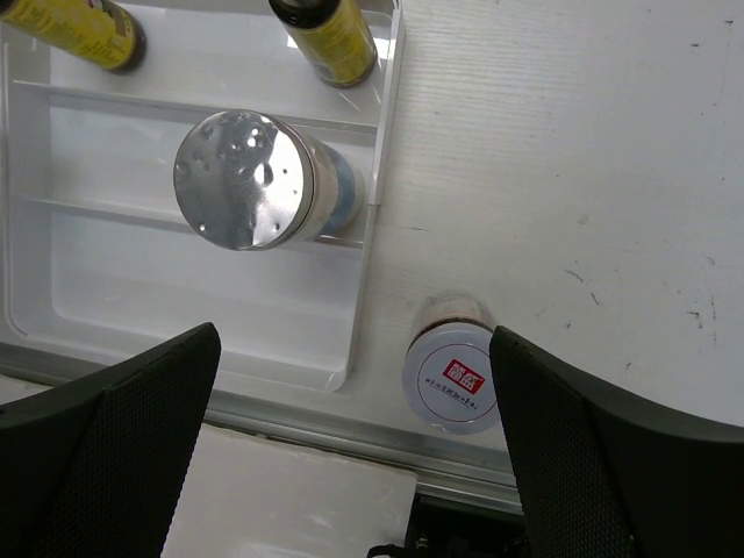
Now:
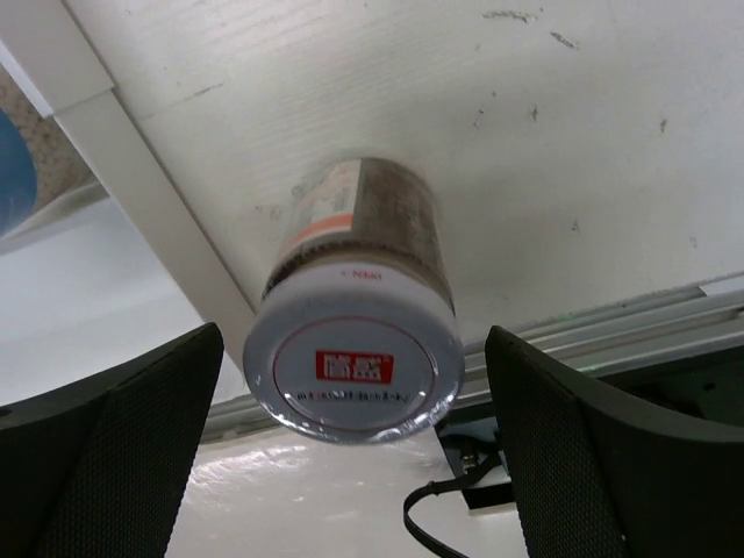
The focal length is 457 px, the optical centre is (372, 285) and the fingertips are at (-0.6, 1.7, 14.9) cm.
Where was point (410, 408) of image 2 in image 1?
[473, 416]
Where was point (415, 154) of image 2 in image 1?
[501, 313]
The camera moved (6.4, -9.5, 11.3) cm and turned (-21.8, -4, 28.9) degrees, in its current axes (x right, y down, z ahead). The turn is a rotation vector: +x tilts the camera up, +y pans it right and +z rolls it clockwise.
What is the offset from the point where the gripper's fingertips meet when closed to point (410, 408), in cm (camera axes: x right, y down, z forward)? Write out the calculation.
Same point in image 1: (473, 416)
Lens distortion: small
With the camera's turn undone = (473, 416) rotated by (21.8, 4, -28.9) degrees = (513, 173)
Parallax in y = 173 - 408 = -235 px
Pixels from centre = 173 - 285 = -112 px
Depth = (focal length × move down - pixels from centre × move ahead) / parallax = (457 × (-9.5) - (-112) × 11.3) / (-235) = (-4341.5 - (-1265.6)) / (-235) = -3075.9 / (-235) = 13.1 cm
Right of the camera = (x - centre x) × depth / focal length = (410 - 372) × 13.1 / 457 = 1.1 cm
Down from the camera = (y - centre y) × depth / focal length = (408 - 285) × 13.1 / 457 = 3.5 cm
From the fingertips = (right, down, depth) - fingertips = (1.1, 3.5, 13.1) - (-0.6, 1.7, 14.9) = (1.7, 1.8, -1.8) cm
Between the fingers? maybe
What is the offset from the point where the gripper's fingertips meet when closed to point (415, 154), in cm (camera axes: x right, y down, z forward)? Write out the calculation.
Same point in image 1: (501, 313)
Lens distortion: small
With the camera's turn undone = (501, 313) rotated by (21.8, 4, -28.9) degrees = (498, 56)
Parallax in y = 56 - 154 = -98 px
Pixels from centre = 56 - 285 = -229 px
Depth = (focal length × move down - pixels from centre × move ahead) / parallax = (457 × (-9.5) - (-229) × 11.3) / (-98) = (-4341.5 - (-2587.7)) / (-98) = -1753.8 / (-98) = 17.9 cm
Right of the camera = (x - centre x) × depth / focal length = (415 - 372) × 17.9 / 457 = 1.7 cm
Down from the camera = (y - centre y) × depth / focal length = (154 - 285) × 17.9 / 457 = -5.1 cm
From the fingertips = (right, down, depth) - fingertips = (1.7, -5.1, 17.9) - (-0.6, 1.7, 14.9) = (2.3, -6.8, 3.0) cm
Between the fingers? no
